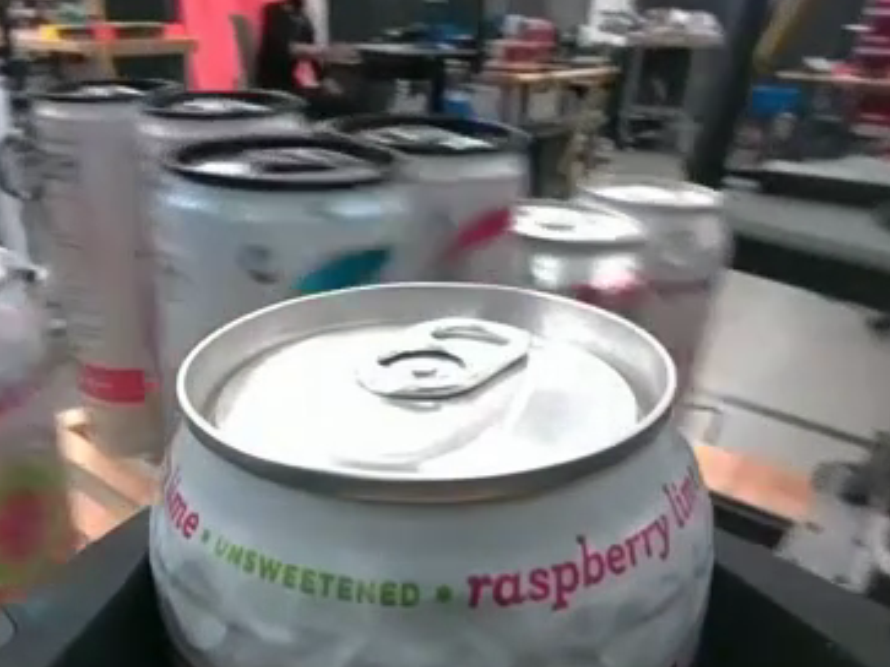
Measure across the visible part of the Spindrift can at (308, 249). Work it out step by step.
Actual span ≈ 5.3 cm
Edges: (161, 264), (407, 239)
Apparent span = sqrt((407 - 161)^2 + (264 - 239)^2) = 247 px
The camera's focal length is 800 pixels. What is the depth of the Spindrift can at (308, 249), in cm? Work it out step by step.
Distance from the camera = focal length * actual span / apparent span = 800 * 5.3 / 247 = 17.2 cm
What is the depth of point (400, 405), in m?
0.082
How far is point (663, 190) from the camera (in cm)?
33.1
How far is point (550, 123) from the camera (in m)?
4.329
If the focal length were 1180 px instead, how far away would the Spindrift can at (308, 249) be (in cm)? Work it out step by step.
Distance from the camera = focal length * actual span / apparent span = 1180 * 5.3 / 247 = 25.3 cm
